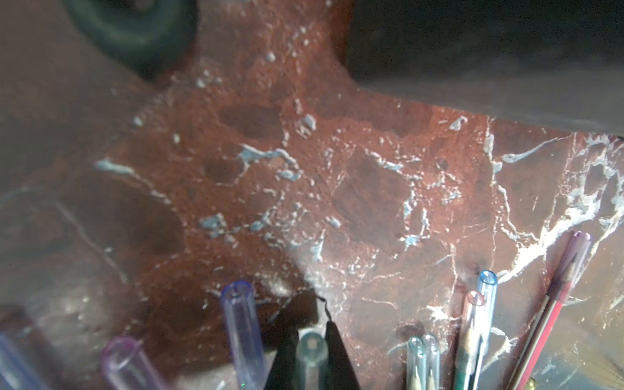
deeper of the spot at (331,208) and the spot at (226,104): The spot at (331,208)
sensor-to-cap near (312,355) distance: 84 mm
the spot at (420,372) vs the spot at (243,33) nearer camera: The spot at (243,33)
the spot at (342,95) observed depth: 82 mm
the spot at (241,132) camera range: 72 mm
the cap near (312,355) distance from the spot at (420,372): 79 mm
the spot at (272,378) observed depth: 69 mm
